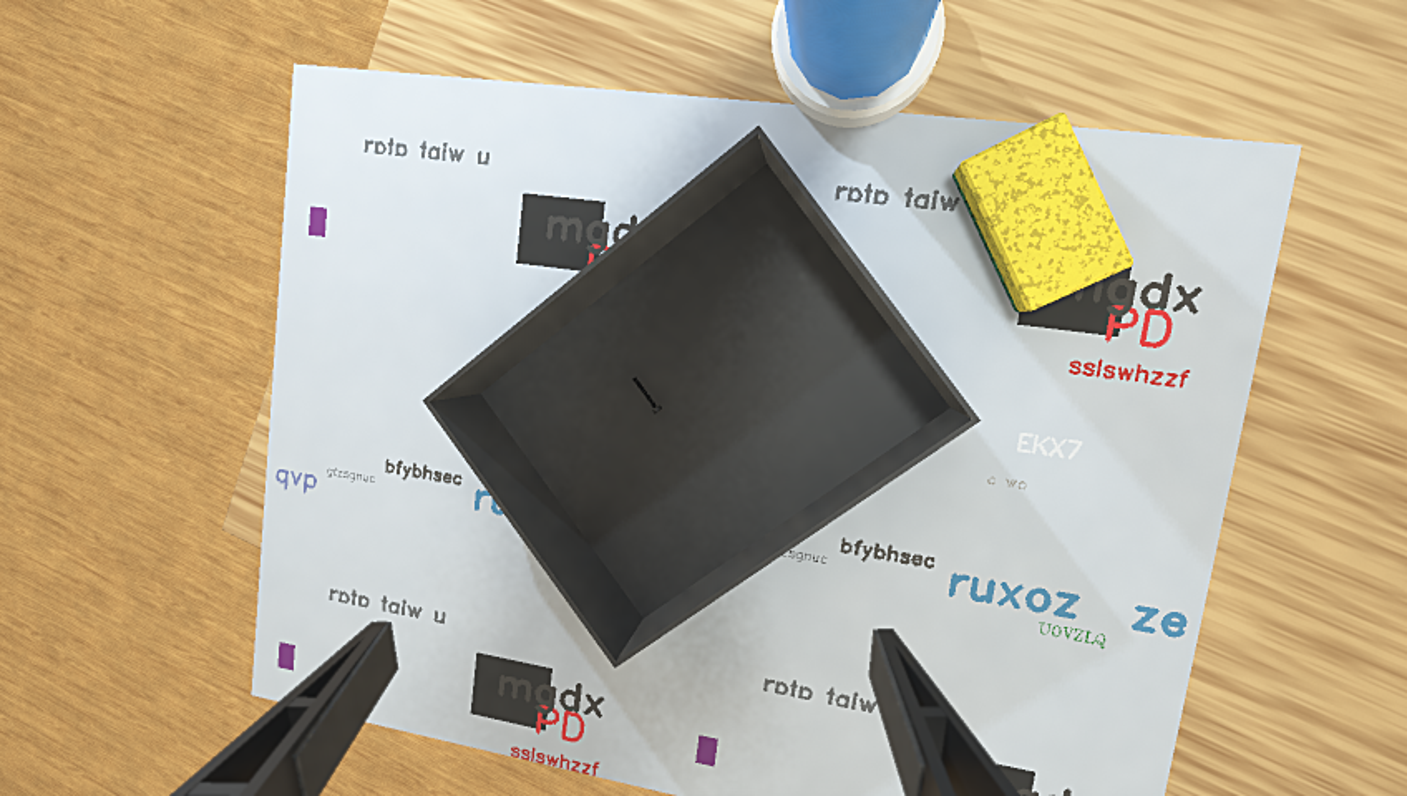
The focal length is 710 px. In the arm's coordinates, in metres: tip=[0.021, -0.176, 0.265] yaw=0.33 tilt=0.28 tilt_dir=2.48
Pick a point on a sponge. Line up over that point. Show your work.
Sponge: at (1041, 214)
Spot straight below the gripper: (755, 449)
Offset right in the picture ≈ 0.144 m
Offset up in the picture ≈ 0.129 m
Picture right, in the arm's axes = (cos(yaw), sin(yaw)) = (cos(0.33), sin(0.33)) = (0.946, 0.324)
Picture up, in the arm's axes = (-sin(yaw), cos(yaw)) = (-0.324, 0.946)
Move = offset right * picture right + offset up * picture up = 0.144 * (0.946, 0.324) + 0.129 * (-0.324, 0.946) = (0.094, 0.169) m
New position = tip + move = (0.021, -0.176) + (0.094, 0.169) = (0.115, -0.007) m
Distance to move = sqrt(0.094^2 + 0.169^2) = 0.193 m
Lined up already (within 0.02 m)? 0.193 >= 0.02, so no
